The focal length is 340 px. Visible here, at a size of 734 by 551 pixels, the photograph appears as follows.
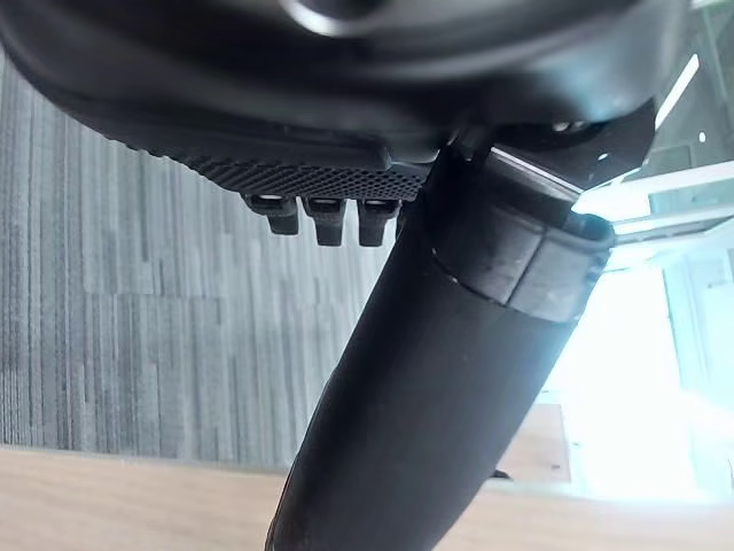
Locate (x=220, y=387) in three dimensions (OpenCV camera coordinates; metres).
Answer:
(-0.417, 0.244, 0.897)

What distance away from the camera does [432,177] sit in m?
0.059

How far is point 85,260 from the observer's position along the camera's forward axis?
0.662 m

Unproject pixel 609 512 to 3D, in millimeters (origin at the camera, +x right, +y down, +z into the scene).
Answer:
(67, 65, 101)

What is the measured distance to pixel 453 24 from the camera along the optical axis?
0.118 feet

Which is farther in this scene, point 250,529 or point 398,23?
point 250,529

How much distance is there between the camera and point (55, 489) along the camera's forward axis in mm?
206

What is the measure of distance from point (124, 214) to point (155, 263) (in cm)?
11.7

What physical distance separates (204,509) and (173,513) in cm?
2.0

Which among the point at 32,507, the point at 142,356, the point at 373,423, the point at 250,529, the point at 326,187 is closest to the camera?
the point at 373,423

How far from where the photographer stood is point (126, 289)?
0.723 m

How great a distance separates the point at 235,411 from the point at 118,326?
0.367 meters

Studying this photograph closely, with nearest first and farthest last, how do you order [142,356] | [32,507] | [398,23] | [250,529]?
[398,23] → [250,529] → [32,507] → [142,356]

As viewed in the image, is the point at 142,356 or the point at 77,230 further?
the point at 142,356

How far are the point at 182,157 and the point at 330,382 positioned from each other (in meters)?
0.050

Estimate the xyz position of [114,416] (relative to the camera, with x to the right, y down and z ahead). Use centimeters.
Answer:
(-52.2, 24.0, 67.5)

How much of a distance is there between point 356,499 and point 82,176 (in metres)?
0.881

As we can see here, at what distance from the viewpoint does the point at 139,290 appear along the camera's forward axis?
0.745m

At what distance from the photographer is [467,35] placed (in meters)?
0.037

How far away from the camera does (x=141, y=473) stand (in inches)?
7.14

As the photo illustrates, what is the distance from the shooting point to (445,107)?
0.047m

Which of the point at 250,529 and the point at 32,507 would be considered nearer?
the point at 250,529
